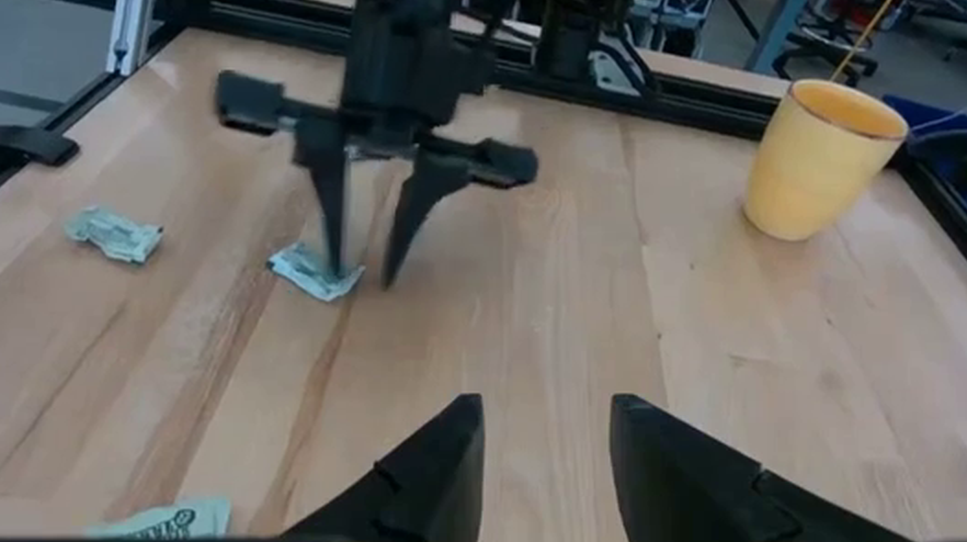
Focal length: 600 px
**Question:** How much jaw opening does the cup require?
Options: 8.2 cm | 5.1 cm
**Answer:** 8.2 cm

